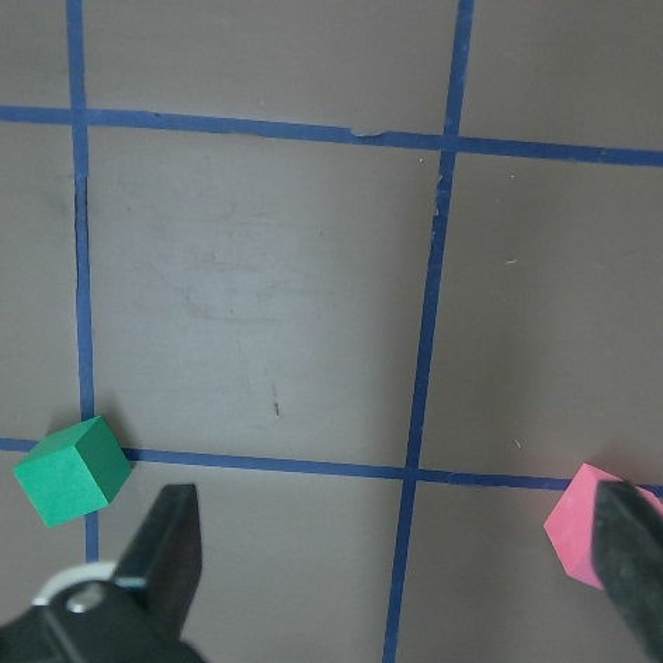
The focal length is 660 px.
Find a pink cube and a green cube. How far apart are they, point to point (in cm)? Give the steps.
Pink cube: pixel (569, 523), depth: about 46.1 cm
Green cube: pixel (73, 474), depth: about 43.5 cm
Offset in the image plane: about 34.0 cm
Depth offset = 46.1 - 43.5 = 2.6 cm
Total distance = sqrt(offset in the image plane^2 + depth offset^2) = sqrt(34.0^2 + 2.6^2) = 34.1 cm
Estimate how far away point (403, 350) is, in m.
0.461
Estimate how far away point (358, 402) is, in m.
0.472
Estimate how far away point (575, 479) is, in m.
0.477
